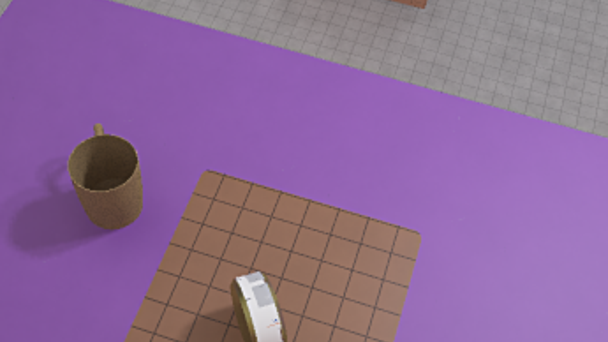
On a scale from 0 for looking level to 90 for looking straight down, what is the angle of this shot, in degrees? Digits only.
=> 56
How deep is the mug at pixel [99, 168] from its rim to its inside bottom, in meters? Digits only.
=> 0.08
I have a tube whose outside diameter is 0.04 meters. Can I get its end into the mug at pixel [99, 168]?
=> yes
